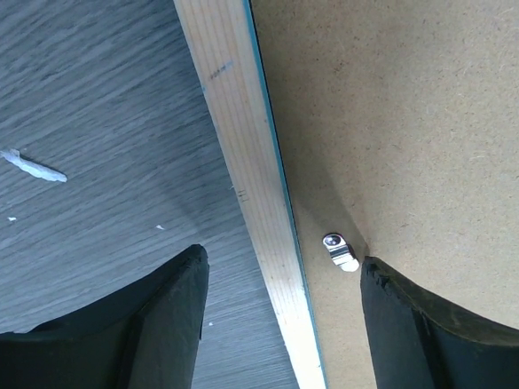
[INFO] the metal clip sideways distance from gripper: 2.2 cm to the right
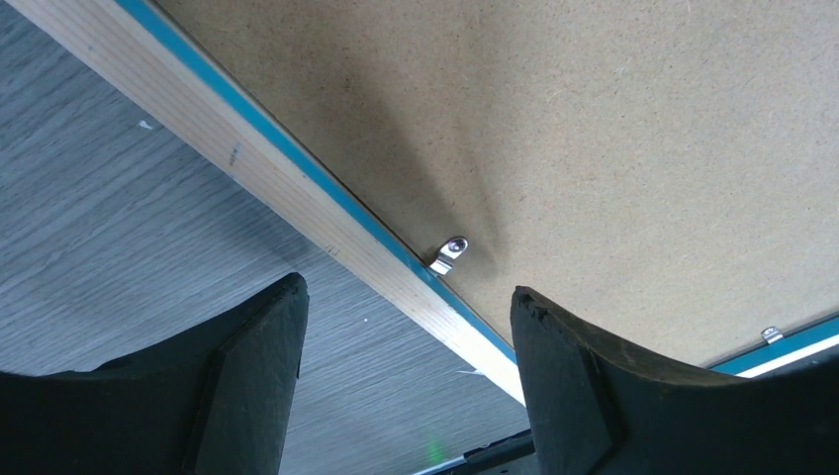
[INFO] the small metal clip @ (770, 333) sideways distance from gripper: 20.0 cm to the right
